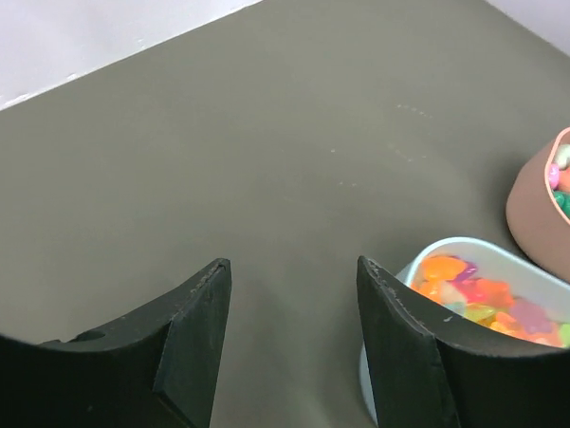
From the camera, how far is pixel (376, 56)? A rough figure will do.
0.30 m.
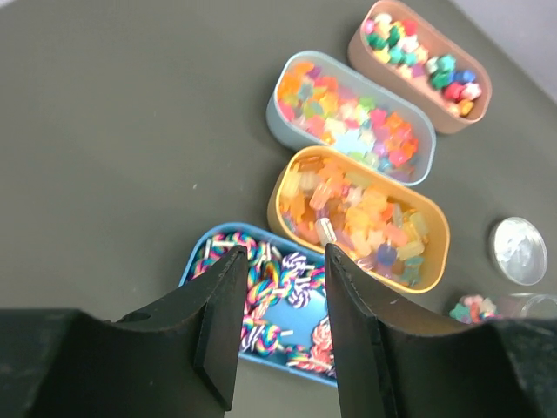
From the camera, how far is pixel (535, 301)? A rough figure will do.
0.32 m.
